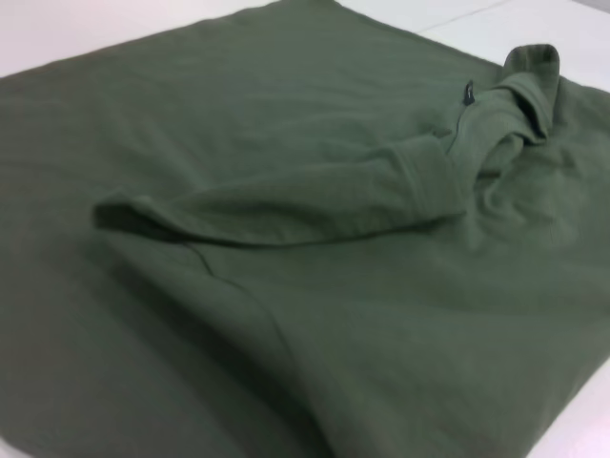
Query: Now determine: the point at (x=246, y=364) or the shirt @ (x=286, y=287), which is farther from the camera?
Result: the shirt @ (x=286, y=287)
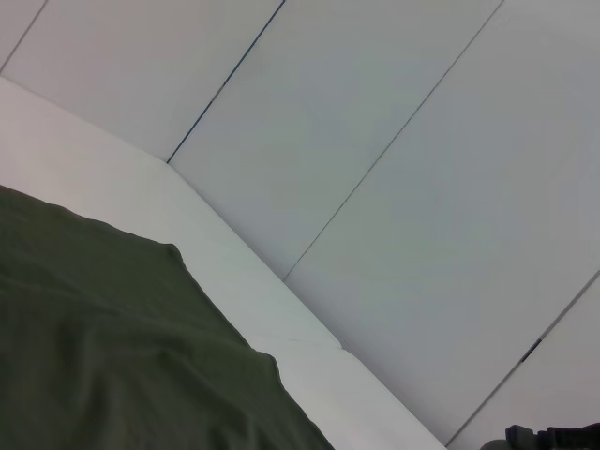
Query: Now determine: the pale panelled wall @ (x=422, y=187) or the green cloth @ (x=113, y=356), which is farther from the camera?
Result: the pale panelled wall
